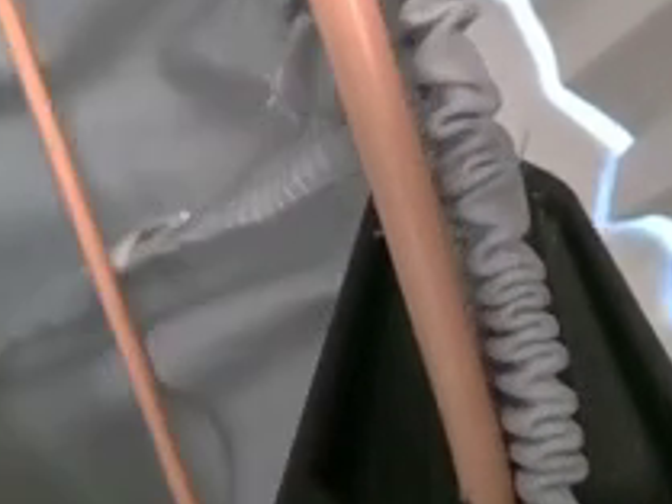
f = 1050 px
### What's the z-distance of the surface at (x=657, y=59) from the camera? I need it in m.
1.29

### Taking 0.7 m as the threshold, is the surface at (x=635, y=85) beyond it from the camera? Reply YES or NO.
YES

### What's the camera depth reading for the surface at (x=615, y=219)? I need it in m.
1.39

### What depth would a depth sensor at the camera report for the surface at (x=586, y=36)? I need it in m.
1.36

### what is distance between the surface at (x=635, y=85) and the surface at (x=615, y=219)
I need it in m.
0.18

